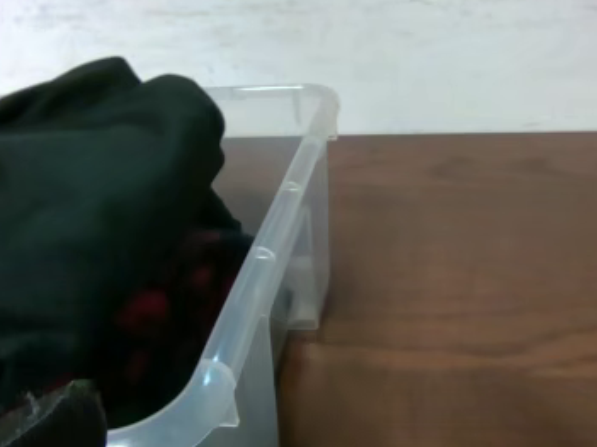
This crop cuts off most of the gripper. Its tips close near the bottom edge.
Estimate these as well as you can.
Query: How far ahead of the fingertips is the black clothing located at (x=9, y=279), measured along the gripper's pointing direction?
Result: 0.08 metres
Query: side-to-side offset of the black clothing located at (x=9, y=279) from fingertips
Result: 0.12 metres to the left
